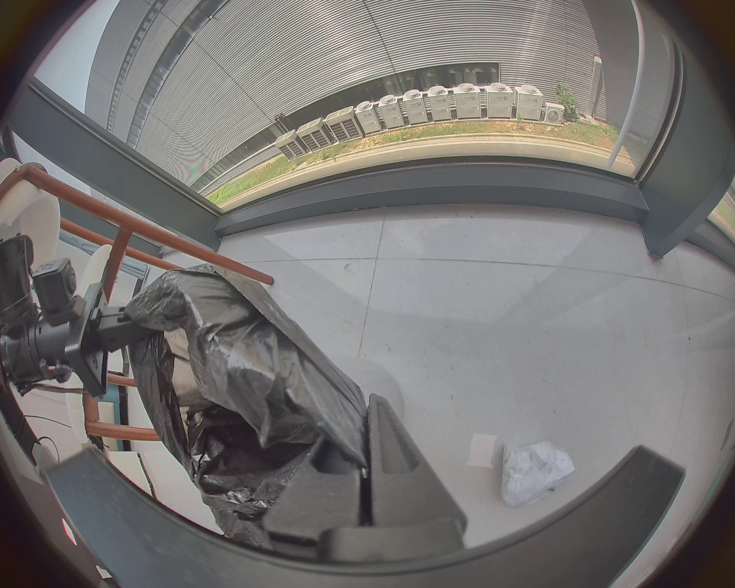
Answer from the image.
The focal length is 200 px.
Find the distance between point [230, 228] and the camera.
1) 27.0in 2) 47.5in
=> 1) 27.0in
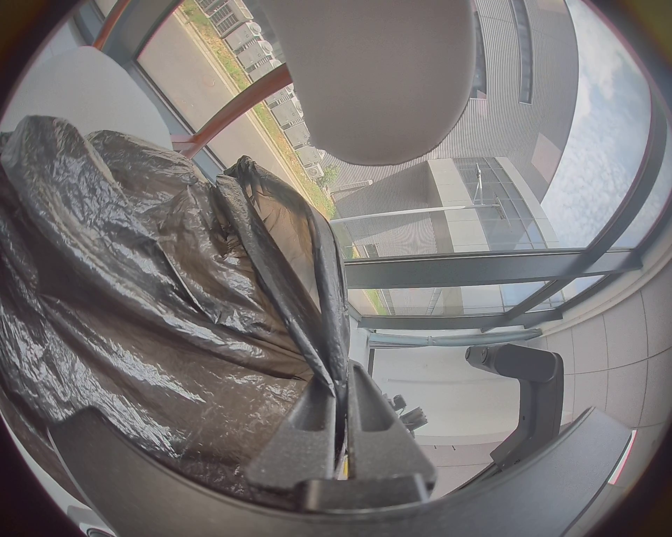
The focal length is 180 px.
Find the distance between point [494, 274] and the camera.
1) 32.6in 2) 46.5in
=> 1) 32.6in
